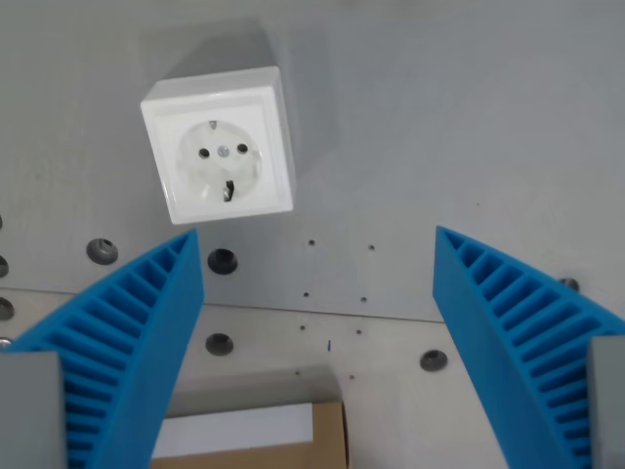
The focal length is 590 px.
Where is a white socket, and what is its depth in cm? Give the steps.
Location: (218, 127)
Endpoints: (209, 76), (227, 217)
Size in the image = √((227 - 209)² + (217 - 76)²) = 142 px
Real size ≈ 7.1 cm
Depth = focal length · real size / size in the image = 590 · 7.1 / 142 = 29.5 cm
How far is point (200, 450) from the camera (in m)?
0.38
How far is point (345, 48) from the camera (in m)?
0.30
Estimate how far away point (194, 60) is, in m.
0.30
